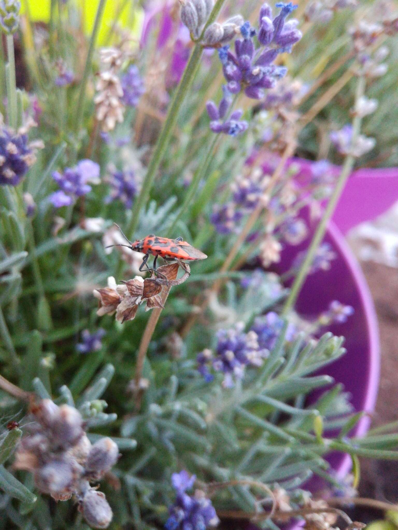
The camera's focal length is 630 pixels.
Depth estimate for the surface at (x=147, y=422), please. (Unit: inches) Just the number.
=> 5.3
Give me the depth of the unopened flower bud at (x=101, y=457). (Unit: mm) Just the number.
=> 82
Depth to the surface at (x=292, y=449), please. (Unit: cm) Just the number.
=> 13.0
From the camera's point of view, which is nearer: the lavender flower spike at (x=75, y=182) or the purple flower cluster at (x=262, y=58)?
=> purple flower cluster
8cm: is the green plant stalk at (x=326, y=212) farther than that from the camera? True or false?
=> true
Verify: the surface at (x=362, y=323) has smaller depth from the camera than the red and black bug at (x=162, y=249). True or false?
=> false
